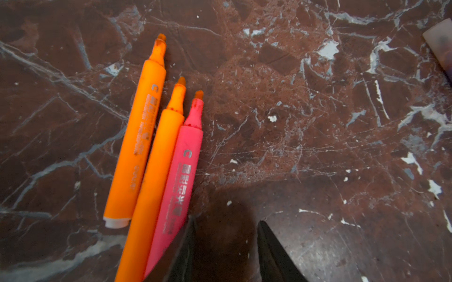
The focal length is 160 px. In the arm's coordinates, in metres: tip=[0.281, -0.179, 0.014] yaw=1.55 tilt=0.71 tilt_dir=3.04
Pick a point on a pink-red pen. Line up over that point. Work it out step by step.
Pink-red pen: pixel (181, 176)
Where the gripper would land: (223, 228)
Gap right in the image ≈ -0.025 m
Gap up in the image ≈ 0.030 m
Image right, in the arm's axes = (cos(yaw), sin(yaw)) = (cos(1.55), sin(1.55)) = (0.021, 1.000)
Image up, in the arm's axes = (-sin(yaw), cos(yaw)) = (-1.000, 0.021)
Move = gap right × image right + gap up × image up = -0.025 × (0.021, 1.000) + 0.030 × (-1.000, 0.021) = (-0.031, -0.024) m
New position = tip + move = (0.281, -0.179) + (-0.031, -0.024) = (0.250, -0.203) m
Length of the move = √((-0.031)² + (-0.024)²) = 0.039 m
Lined up before the move (within 0.02 m)? 0.039 ≥ 0.02, so no
